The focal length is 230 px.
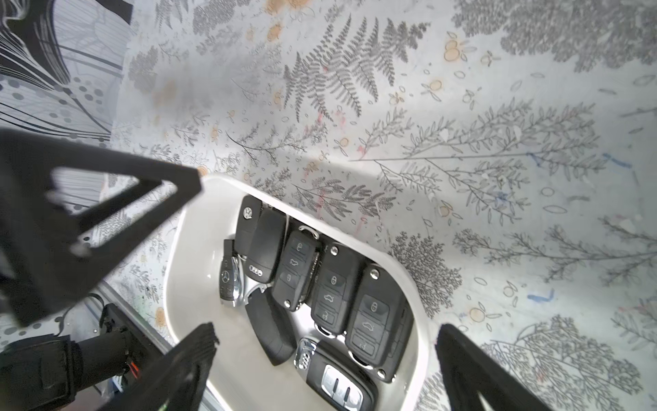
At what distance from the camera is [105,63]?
0.53 m

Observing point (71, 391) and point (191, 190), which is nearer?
point (191, 190)

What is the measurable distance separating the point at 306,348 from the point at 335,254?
0.312 feet

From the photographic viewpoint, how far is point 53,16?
452 millimetres

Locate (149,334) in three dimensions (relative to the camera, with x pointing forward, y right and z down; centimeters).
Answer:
(37.1, -28.3, 19.3)

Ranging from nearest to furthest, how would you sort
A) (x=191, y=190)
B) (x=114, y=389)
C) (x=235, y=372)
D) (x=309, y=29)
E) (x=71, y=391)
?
(x=191, y=190) → (x=235, y=372) → (x=309, y=29) → (x=71, y=391) → (x=114, y=389)

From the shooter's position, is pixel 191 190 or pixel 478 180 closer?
pixel 191 190

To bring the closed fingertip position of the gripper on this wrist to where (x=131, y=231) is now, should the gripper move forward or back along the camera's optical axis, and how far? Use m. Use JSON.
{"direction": "forward", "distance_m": 0.021}

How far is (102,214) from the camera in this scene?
164 millimetres

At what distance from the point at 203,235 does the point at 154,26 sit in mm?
444

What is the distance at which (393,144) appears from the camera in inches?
8.03

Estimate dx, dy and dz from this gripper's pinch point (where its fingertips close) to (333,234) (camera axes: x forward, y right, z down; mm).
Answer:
(58, 5, -33)

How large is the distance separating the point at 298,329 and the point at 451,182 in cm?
19.1

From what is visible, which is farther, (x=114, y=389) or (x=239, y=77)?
(x=114, y=389)

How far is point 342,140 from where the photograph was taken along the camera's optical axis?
22.9 cm

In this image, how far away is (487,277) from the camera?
16.4 cm

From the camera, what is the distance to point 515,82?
0.16 metres

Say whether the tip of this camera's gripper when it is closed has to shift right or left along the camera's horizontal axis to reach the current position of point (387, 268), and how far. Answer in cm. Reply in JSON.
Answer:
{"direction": "right", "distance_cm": 3.6}

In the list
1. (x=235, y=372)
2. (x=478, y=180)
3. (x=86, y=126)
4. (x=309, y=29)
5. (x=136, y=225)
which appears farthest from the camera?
(x=86, y=126)

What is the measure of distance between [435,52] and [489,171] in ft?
0.34

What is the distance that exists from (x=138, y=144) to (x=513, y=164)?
573mm

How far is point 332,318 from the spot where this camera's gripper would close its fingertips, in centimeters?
9.3

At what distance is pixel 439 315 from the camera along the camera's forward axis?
0.580ft

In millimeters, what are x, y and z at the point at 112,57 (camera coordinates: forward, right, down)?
(533, -494, -320)

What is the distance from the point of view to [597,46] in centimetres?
14.5

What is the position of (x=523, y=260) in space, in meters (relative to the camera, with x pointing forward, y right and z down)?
(0.155, 0.134, 0.034)

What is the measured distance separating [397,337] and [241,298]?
0.595ft
